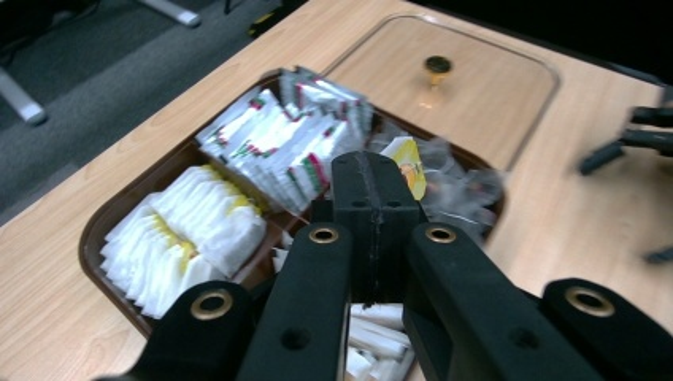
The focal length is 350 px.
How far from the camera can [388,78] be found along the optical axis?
1.424ft

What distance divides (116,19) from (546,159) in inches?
84.39

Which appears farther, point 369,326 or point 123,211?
point 123,211

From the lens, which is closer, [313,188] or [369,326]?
[369,326]

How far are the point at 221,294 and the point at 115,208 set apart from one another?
0.268m

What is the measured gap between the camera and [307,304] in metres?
0.058

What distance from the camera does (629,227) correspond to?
0.313 meters

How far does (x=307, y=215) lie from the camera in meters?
0.276

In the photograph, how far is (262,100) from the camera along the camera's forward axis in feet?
1.103

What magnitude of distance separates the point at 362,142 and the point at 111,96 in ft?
5.090

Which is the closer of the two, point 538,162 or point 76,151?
point 538,162

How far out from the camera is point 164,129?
40.2 cm

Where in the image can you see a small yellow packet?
(411,167)

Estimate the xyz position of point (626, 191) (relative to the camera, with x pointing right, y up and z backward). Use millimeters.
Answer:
(282, 0, -333)

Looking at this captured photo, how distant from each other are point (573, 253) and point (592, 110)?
0.193m

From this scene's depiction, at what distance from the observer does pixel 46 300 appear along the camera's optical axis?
0.295m

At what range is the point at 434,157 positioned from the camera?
0.279 meters

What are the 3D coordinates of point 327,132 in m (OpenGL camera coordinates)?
(-0.008, 0.053, -0.312)
